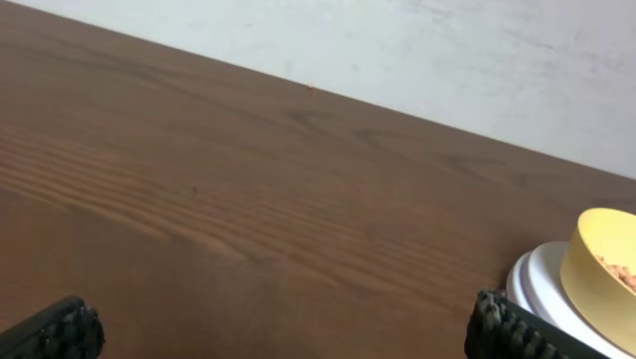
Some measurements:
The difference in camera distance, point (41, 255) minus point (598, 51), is -29.3 cm.
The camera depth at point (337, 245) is 35.3 cm.
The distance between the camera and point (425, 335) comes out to 30.5 cm.
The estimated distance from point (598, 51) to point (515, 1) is 12.8 cm.
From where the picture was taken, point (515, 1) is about 52.8 cm away.
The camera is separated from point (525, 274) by 34.3 cm.
